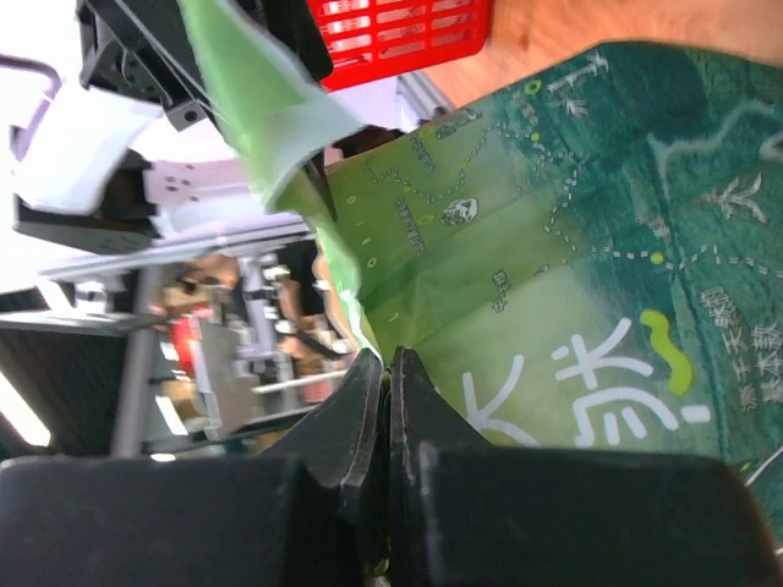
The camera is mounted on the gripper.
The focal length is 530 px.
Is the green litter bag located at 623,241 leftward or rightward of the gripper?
right
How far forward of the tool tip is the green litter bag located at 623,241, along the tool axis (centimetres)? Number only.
2.2
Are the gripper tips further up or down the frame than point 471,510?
up
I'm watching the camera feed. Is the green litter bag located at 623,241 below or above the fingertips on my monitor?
above
